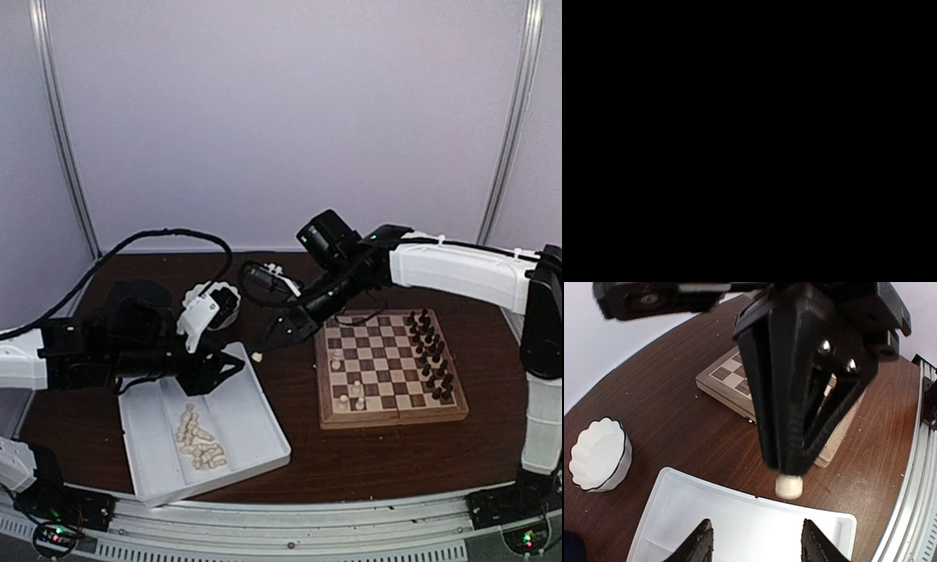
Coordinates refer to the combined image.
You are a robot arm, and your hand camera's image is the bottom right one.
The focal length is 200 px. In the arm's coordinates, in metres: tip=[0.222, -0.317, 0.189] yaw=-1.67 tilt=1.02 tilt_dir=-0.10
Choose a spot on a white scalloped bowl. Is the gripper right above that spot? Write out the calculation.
White scalloped bowl: pixel (598, 454)
Where the gripper would land: (757, 539)
Error right in the image ≈ -0.302 m
Error up in the image ≈ 0.110 m
Image right, in the arm's axes = (cos(yaw), sin(yaw)) = (cos(-1.67), sin(-1.67)) = (-0.099, -0.995)
Image up, in the arm's axes = (-sin(yaw), cos(yaw)) = (0.995, -0.099)
Move = error right · image right + error up · image up = -0.302 · (-0.099, -0.995) + 0.110 · (0.995, -0.099) = (0.139, 0.290) m
Goal = tip + move = (0.222, -0.317) + (0.139, 0.290) = (0.361, -0.027) m
Distance to move = √(0.139² + 0.290²) = 0.322 m
Lined up (within 0.02 m)? 0.322 ≥ 0.02, so no
